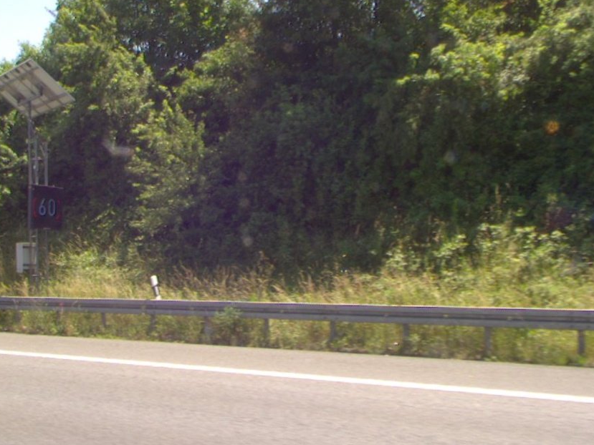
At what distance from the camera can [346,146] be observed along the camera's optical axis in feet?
63.1

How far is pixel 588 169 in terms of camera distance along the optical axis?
17.0 m

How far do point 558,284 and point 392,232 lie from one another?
440 centimetres

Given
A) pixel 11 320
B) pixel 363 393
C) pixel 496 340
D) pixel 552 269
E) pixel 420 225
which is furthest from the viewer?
pixel 420 225

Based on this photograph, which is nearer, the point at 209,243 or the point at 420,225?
the point at 420,225

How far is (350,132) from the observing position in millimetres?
19663

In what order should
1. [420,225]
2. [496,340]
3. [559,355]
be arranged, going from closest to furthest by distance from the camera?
[559,355]
[496,340]
[420,225]

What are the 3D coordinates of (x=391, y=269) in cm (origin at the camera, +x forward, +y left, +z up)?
(1655, -208, -104)

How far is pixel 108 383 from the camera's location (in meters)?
8.71

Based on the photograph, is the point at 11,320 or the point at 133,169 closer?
the point at 11,320

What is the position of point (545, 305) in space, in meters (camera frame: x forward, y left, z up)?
(13.40, -4.37, -1.45)

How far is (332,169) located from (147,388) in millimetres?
11662

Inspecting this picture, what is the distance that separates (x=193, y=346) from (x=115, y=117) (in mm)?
11761

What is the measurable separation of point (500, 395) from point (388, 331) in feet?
15.0

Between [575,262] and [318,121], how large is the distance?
22.8 feet

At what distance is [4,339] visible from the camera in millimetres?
13824

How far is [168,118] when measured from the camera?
23.3m

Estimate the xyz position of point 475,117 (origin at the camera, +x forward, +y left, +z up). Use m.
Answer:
(18.69, -4.35, 2.49)

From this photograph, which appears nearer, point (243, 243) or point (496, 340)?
point (496, 340)

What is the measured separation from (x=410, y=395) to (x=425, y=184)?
34.4 feet

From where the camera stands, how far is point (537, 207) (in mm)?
17268

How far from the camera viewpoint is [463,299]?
47.7ft

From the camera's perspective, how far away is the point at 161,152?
19.3m
